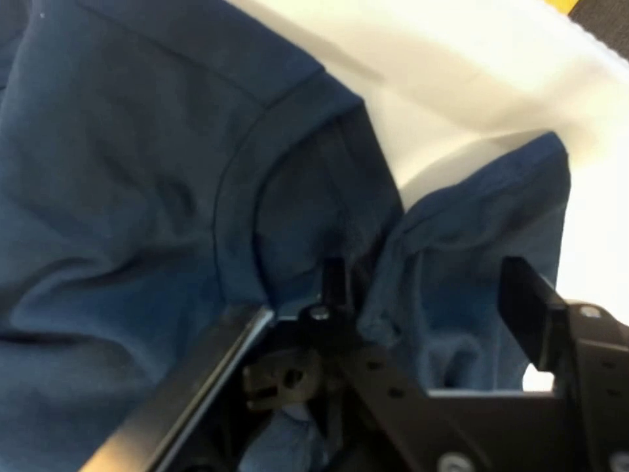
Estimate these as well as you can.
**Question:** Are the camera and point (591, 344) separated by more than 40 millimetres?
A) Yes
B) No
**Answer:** A)

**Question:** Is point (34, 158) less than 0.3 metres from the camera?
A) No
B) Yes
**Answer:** B)

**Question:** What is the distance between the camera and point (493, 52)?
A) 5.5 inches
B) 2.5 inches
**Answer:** A)

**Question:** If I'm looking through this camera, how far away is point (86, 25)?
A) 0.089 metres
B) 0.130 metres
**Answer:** B)

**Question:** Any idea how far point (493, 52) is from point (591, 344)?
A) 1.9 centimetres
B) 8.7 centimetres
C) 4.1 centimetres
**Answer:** B)

